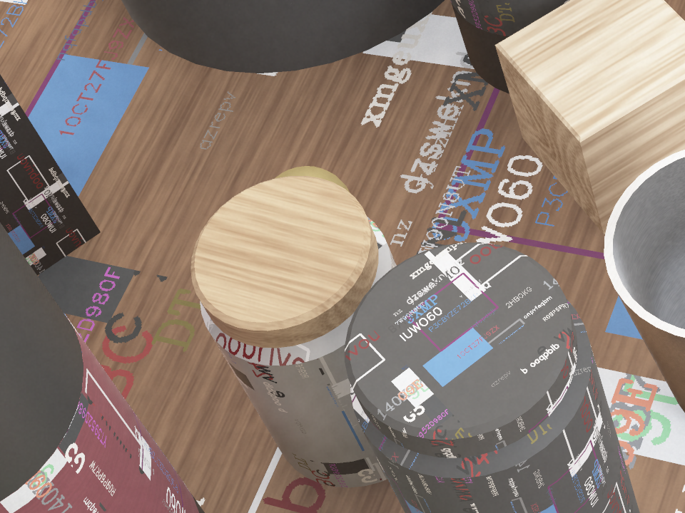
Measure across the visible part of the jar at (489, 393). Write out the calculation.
Physical size ≈ 7.3 cm
Opposite edges: (363, 431), (595, 363)
Size in pixels = √((595 − 363)² + (431 − 363)²) = 242 px
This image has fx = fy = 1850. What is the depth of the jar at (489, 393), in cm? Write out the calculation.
Distance from the camera = focal length × physical size ÷ size in pixels = 1850 × 7.3 ÷ 242 = 55.8 cm
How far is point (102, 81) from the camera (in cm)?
86.1
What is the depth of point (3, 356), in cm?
52.3
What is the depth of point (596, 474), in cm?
57.5
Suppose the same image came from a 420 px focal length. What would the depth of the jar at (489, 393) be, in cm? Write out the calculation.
Distance from the camera = focal length × physical size ÷ size in pixels = 420 × 7.3 ÷ 242 = 12.7 cm
